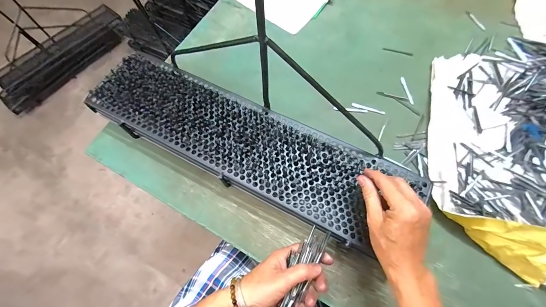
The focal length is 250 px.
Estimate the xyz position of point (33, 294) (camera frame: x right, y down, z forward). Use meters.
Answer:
(-0.945, 0.558, 0.995)

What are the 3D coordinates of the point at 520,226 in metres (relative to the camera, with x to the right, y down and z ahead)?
(0.351, 0.104, 0.357)

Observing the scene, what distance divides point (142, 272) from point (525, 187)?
3.990 ft

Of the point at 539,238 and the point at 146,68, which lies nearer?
the point at 539,238

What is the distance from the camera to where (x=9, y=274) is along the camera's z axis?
1033mm

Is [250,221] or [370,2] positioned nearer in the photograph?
[250,221]

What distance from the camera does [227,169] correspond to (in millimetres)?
408

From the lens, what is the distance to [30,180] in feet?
3.88

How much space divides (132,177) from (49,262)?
0.93 m

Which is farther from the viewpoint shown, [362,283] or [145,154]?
[145,154]

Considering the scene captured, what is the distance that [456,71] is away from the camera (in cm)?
54.8

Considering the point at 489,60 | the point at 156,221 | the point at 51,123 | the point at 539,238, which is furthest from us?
the point at 51,123

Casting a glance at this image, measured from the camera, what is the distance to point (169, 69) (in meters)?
0.48

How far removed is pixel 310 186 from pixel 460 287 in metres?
0.29

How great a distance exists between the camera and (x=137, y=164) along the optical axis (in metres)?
0.50

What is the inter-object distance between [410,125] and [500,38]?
1.119ft

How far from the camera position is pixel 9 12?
172.6cm

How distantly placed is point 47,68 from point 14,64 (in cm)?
11.5

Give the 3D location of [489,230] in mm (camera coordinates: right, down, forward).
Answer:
(330, 117, 383)

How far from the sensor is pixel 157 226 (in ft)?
3.44

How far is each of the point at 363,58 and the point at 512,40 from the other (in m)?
0.34

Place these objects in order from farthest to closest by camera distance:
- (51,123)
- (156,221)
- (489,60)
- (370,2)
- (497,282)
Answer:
(51,123), (156,221), (370,2), (489,60), (497,282)

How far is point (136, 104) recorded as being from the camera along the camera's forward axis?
450 millimetres
